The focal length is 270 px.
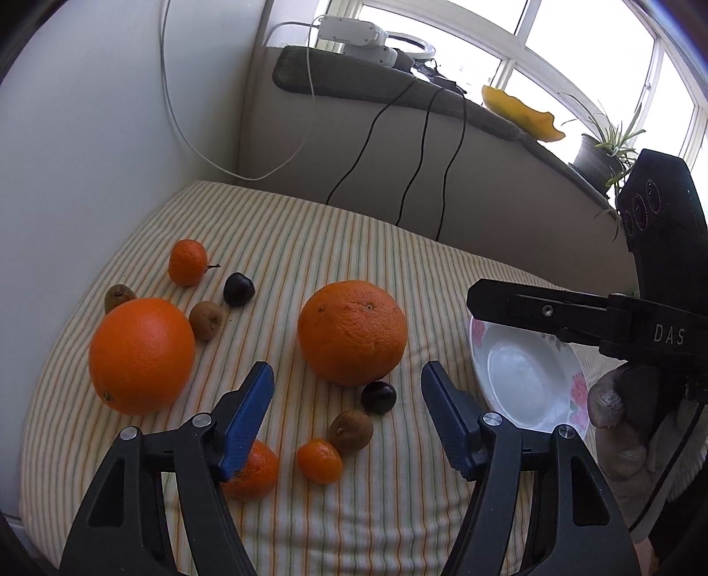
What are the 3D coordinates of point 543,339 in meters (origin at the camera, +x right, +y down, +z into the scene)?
(0.222, 0.051, 0.250)

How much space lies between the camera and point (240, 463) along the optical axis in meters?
0.068

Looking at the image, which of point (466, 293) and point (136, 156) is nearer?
point (136, 156)

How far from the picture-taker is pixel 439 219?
490mm

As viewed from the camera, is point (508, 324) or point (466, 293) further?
point (466, 293)

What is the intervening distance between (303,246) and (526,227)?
1.566 ft

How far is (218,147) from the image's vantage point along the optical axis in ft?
1.139

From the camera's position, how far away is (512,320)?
0.329 feet

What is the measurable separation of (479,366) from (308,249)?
0.627 feet

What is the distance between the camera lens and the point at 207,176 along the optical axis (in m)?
0.345

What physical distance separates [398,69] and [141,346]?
0.512 meters

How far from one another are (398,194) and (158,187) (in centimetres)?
37.5

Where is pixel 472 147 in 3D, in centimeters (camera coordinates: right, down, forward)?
(20.9, -24.8, 37.7)

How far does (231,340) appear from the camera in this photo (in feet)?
0.601

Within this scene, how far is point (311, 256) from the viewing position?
261 mm

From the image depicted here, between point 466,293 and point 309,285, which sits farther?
point 466,293

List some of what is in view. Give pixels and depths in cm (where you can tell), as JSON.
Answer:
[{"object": "kiwi", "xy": [351, 431], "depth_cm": 14.2}, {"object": "orange", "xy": [142, 355], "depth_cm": 10.5}, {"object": "plum", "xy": [379, 398], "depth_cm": 17.1}, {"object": "white wall", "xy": [89, 133]}, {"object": "striped cloth", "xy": [310, 248], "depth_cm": 26.7}, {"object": "sill", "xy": [376, 75], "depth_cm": 31.8}]

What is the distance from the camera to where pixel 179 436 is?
6.3cm
